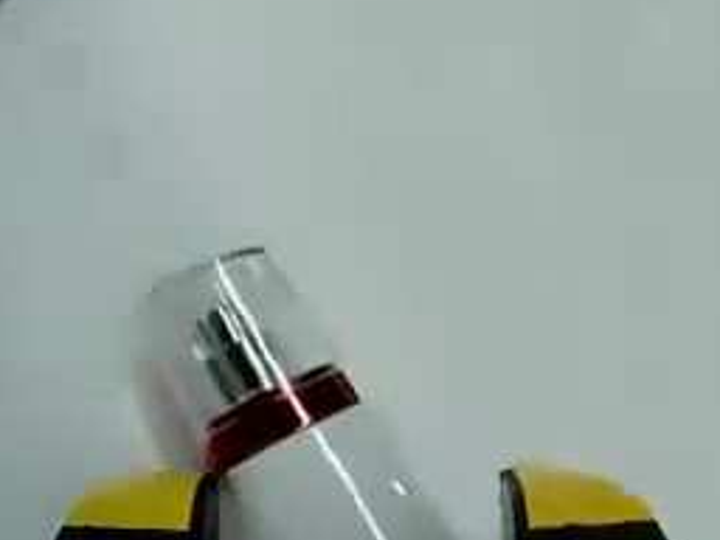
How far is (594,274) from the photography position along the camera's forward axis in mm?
214

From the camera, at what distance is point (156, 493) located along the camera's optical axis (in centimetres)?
9.4

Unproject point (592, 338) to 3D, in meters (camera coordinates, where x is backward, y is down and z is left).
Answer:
(-0.199, 0.026, -0.082)

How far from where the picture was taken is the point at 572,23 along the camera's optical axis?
30.2cm

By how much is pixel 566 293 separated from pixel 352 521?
0.363ft

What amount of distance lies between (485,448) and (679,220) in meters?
0.145

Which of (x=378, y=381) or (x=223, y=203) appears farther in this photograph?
(x=223, y=203)

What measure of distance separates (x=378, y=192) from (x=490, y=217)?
1.70 inches

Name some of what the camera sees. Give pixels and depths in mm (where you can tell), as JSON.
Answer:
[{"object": "red band", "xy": [277, 420]}, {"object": "round white table", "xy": [580, 113], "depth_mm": 261}]

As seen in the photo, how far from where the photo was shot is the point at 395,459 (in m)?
0.167

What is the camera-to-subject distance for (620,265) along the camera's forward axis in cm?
21.9

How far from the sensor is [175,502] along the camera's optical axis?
92 mm

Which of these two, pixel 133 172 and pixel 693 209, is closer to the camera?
pixel 133 172

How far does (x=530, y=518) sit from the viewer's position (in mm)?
89

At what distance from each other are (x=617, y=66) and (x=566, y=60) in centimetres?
3.5

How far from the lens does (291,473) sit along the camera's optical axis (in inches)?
6.26

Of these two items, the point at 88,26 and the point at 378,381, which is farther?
the point at 88,26

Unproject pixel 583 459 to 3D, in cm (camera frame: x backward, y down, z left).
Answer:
(-17.6, 6.2, -7.1)
